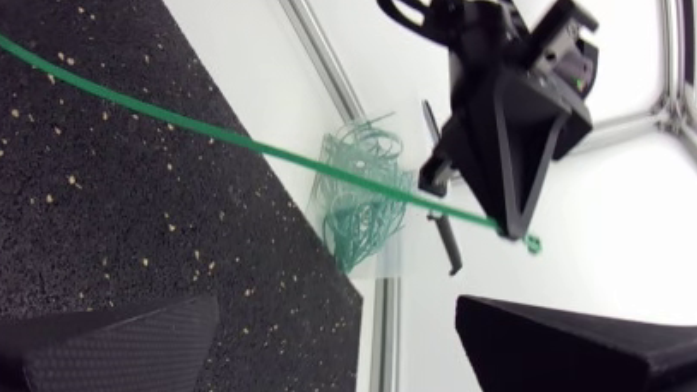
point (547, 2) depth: 22.4cm
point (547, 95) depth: 17.7cm
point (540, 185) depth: 16.9cm
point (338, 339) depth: 48.1cm
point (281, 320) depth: 37.7cm
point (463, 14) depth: 25.3cm
